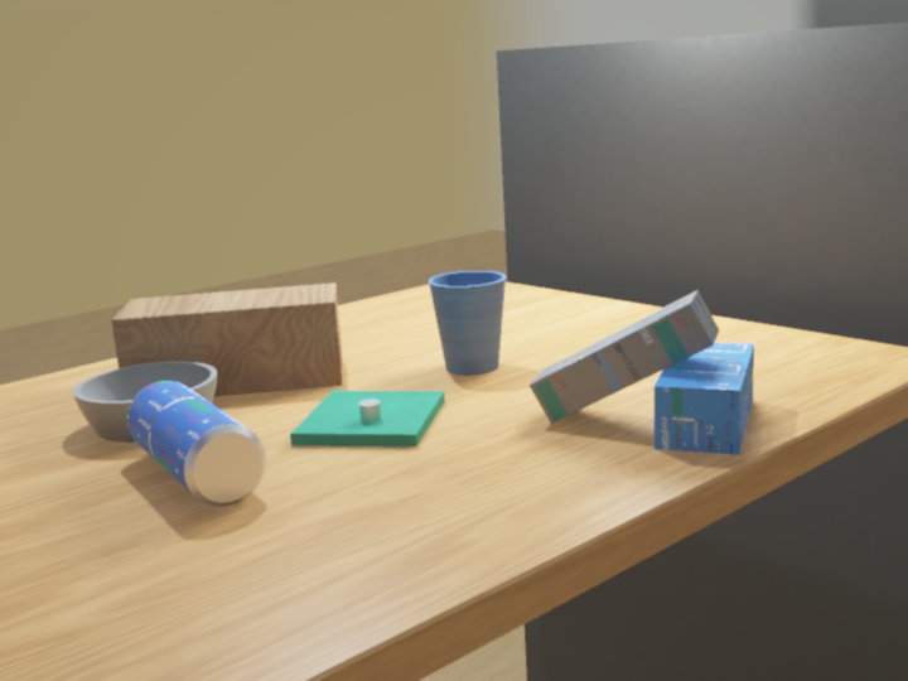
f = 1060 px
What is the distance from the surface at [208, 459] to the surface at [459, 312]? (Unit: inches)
12
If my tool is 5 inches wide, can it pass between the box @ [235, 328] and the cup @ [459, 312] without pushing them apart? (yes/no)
No.
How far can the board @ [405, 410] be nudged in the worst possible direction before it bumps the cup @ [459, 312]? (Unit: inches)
3
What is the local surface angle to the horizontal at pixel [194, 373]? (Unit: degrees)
77
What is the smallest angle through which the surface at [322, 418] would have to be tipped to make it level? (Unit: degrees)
0
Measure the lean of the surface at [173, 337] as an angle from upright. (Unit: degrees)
0
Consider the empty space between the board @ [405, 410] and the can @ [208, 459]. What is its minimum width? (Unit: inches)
2
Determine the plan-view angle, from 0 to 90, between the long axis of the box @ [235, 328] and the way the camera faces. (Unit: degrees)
85
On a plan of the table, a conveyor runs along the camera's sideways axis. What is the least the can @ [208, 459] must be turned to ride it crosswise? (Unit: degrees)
31
